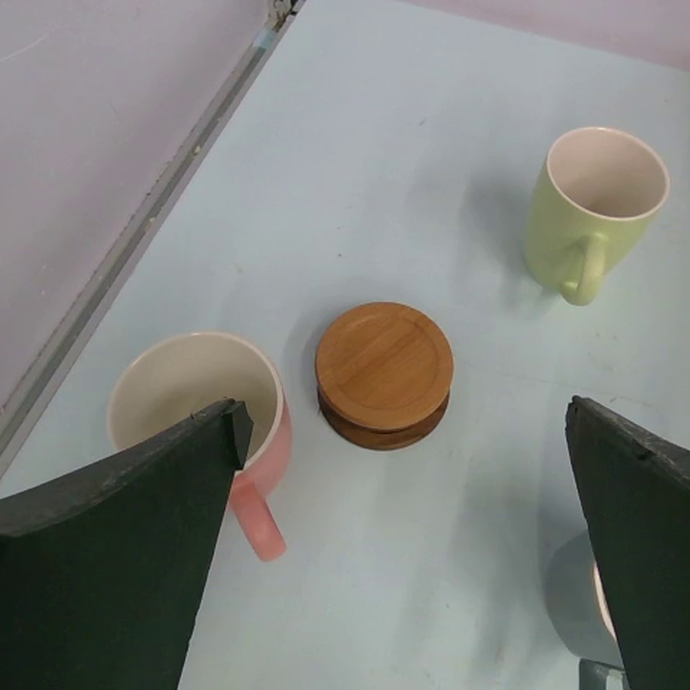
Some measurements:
Q: What is the true length of the yellow-green mug seen at <603, 180>, not its size in pixels? Reply in plain English.
A: The span of the yellow-green mug seen at <603, 180> along its longest direction is 11.6 cm.
Q: Test: the yellow-green mug seen at <603, 180> width greater than 14 cm? True or false?
A: False
Q: The yellow-green mug seen at <603, 180> and the pink mug seen at <194, 370>: which one is nearer to the camera? Reply in plain English.
A: The nearer to the camera, of the yellow-green mug seen at <603, 180> and the pink mug seen at <194, 370>, is the pink mug.
